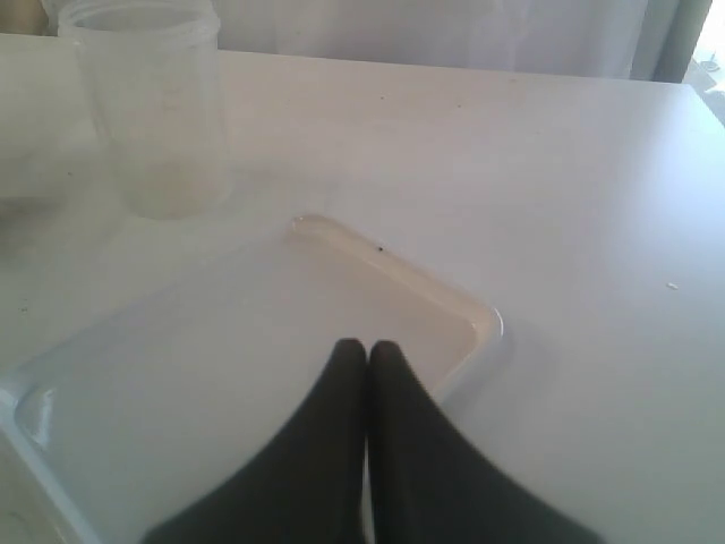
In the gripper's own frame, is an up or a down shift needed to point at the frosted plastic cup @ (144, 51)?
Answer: up
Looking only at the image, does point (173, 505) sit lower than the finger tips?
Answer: yes
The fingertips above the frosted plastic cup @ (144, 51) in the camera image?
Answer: no
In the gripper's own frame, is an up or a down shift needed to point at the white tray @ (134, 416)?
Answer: down
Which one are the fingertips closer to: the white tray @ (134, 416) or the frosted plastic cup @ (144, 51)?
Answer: white tray
